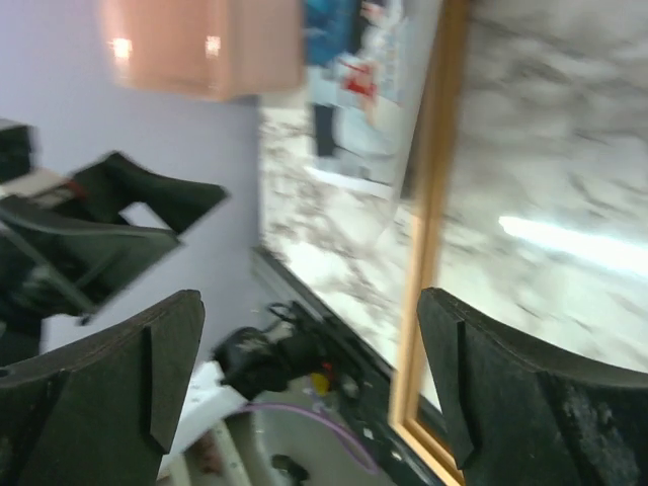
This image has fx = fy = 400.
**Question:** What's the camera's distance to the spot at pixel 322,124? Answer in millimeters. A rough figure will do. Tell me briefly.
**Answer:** It's roughly 490 millimetres from the lens.

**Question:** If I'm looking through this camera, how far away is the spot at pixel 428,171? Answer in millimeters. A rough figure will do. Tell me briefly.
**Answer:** Somewhere near 326 millimetres.

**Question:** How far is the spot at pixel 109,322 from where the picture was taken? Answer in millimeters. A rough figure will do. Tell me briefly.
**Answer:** Close to 714 millimetres.

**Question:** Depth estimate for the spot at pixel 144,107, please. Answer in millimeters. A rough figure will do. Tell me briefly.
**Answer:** Roughly 618 millimetres from the viewpoint.

